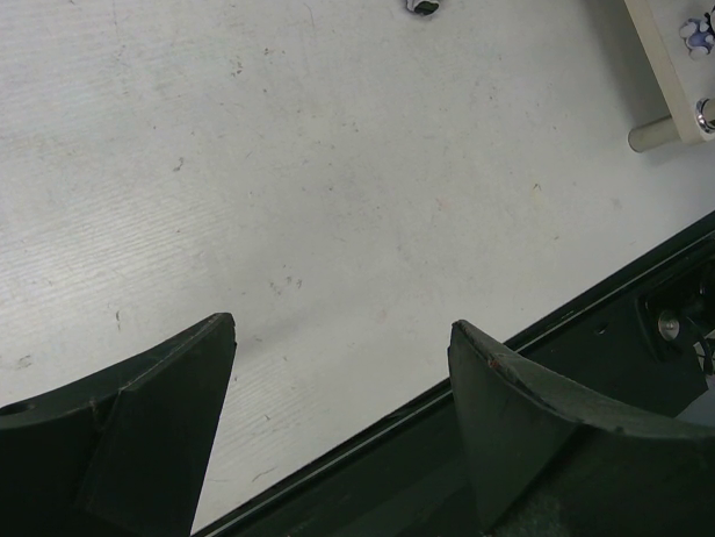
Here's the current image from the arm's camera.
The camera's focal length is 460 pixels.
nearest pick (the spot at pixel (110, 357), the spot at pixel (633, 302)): the spot at pixel (110, 357)
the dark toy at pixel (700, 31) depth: 15.3 in
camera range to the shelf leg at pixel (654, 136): 16.9 in
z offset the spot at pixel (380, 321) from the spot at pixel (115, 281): 2.5 in
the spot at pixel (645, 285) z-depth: 17.4 in
